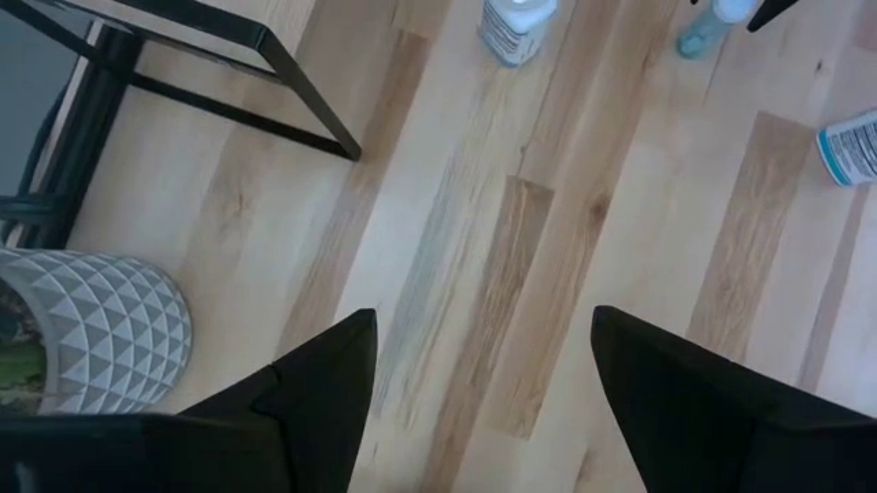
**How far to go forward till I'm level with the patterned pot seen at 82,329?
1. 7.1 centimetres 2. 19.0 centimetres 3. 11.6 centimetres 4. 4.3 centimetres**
3

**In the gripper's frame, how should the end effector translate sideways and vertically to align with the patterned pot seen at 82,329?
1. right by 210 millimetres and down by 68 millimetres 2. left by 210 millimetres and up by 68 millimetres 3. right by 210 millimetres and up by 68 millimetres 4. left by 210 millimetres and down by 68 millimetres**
4

